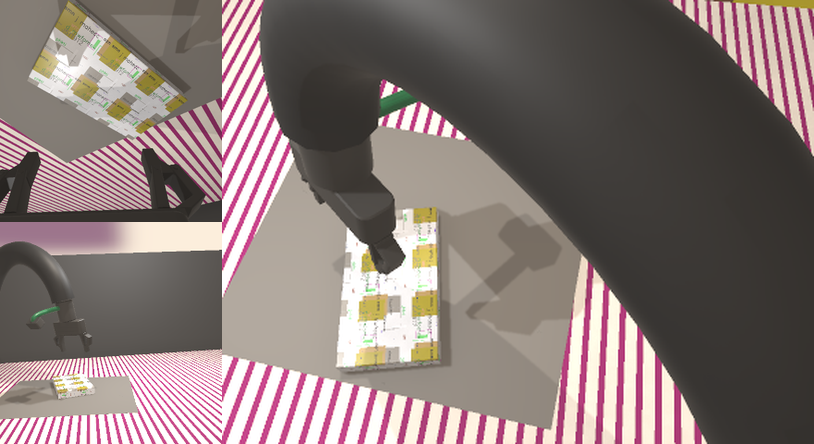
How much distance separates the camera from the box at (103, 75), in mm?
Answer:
214
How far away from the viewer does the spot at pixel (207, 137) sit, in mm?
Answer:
329
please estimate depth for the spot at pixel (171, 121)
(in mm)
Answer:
299
